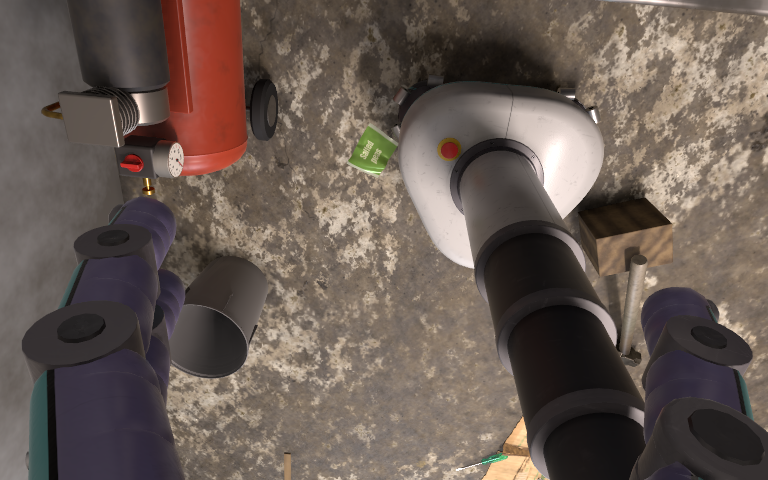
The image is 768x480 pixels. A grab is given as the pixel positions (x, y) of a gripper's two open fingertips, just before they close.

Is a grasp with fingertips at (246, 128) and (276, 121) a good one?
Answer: Yes

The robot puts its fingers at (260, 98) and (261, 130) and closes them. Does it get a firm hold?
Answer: No

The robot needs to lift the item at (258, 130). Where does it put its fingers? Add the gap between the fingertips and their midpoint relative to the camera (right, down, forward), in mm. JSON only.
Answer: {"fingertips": [[244, 111], [277, 112]], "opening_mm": 77, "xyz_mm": [-279, -289, 1114]}

